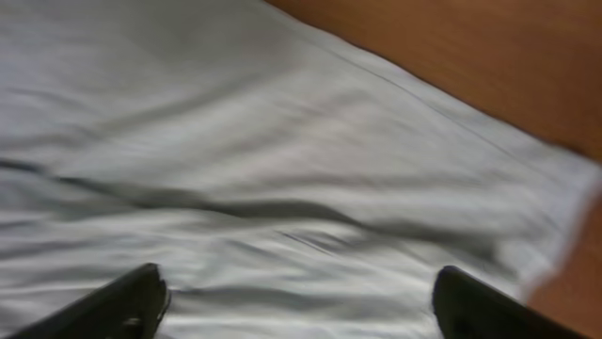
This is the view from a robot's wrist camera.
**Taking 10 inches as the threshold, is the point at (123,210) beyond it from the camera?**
no

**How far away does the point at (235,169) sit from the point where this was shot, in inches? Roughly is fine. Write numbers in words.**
eight inches

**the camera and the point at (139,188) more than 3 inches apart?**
yes

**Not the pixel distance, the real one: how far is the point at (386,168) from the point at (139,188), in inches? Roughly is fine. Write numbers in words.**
seven inches

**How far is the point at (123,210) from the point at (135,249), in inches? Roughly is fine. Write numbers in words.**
one inch

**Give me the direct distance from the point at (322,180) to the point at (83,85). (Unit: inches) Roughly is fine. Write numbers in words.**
seven inches

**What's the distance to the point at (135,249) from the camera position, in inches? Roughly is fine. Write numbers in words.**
eight inches

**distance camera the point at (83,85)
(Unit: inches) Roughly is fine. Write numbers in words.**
eight inches

